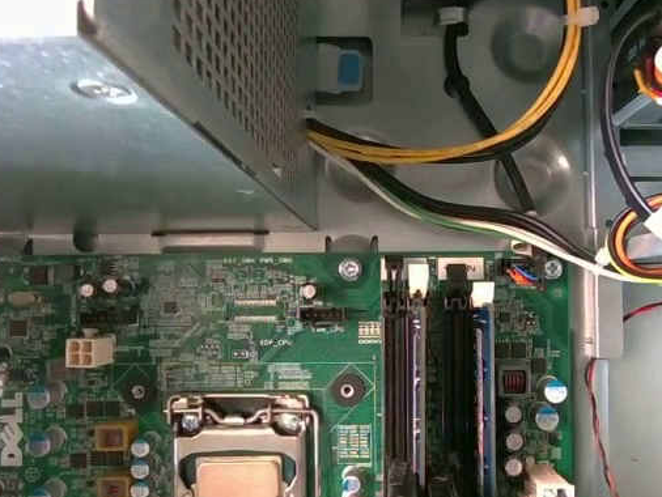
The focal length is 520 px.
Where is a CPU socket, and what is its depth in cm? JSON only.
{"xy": [246, 458], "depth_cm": 18.0}
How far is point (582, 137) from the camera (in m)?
0.199
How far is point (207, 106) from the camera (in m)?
0.077
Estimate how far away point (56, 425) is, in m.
0.185
